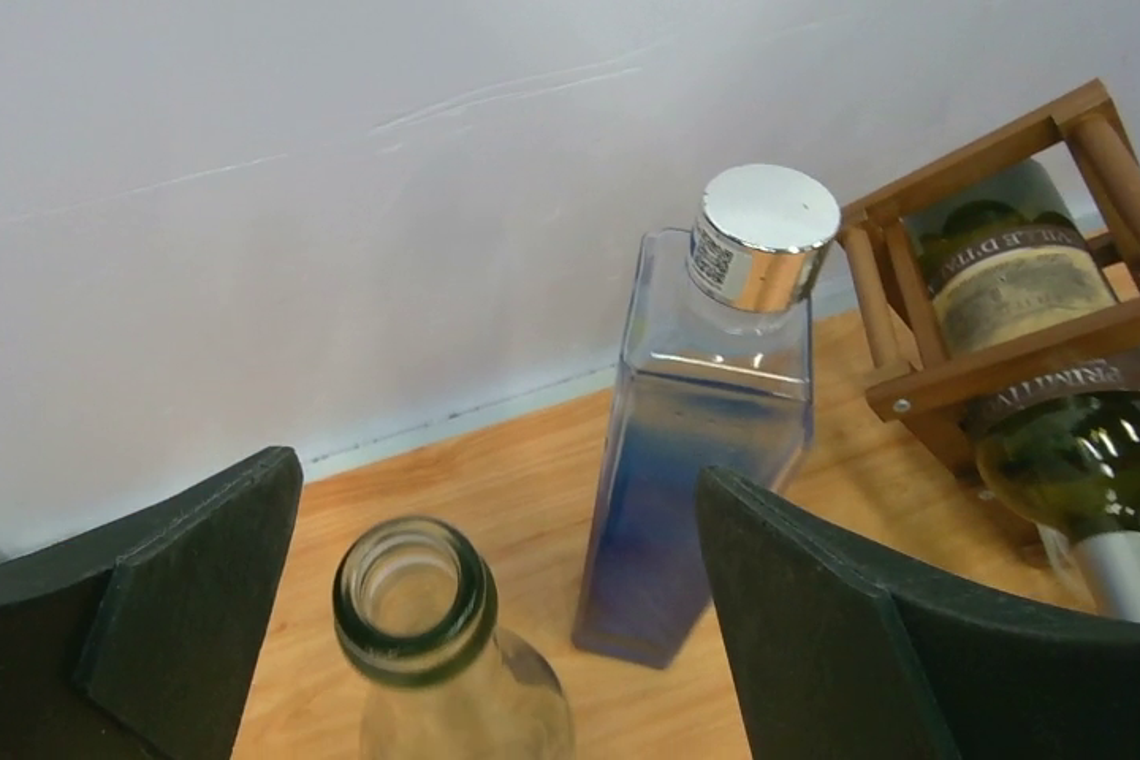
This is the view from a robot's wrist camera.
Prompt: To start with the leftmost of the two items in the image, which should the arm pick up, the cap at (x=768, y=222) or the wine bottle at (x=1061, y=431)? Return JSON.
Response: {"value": "the cap"}

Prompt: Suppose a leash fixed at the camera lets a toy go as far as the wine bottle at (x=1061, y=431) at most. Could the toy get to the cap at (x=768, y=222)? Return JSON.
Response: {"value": "yes"}

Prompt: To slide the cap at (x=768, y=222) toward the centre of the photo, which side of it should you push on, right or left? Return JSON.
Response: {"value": "right"}

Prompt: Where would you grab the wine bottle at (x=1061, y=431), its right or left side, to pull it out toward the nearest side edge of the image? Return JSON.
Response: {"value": "right"}

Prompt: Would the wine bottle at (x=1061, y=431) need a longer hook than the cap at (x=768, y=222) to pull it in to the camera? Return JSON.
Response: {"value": "yes"}

